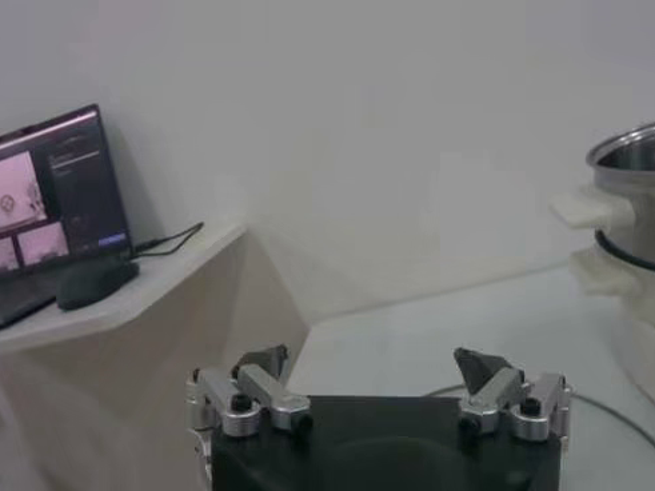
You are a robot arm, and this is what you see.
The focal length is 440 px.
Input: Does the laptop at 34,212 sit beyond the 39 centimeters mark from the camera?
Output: Yes.
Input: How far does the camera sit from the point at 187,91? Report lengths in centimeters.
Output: About 72.9 centimeters.
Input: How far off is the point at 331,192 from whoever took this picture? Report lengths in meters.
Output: That's 0.721 meters.
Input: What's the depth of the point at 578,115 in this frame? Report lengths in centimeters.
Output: 60.7 centimeters or so.
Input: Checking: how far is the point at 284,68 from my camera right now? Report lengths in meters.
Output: Depth: 0.684 meters.
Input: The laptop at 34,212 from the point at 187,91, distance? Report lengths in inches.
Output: Approximately 13.7 inches.
